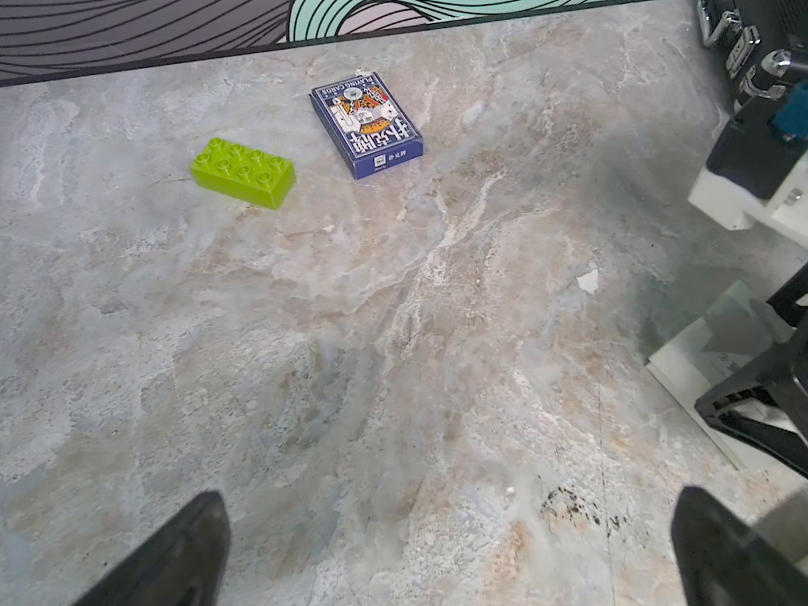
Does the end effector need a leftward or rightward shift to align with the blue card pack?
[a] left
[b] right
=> a
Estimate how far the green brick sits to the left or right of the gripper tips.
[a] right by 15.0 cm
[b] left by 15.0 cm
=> b
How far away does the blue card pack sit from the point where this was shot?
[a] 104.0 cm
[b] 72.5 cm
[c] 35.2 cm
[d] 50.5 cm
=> c
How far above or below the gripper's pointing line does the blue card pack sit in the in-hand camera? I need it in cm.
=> up by 0.3 cm
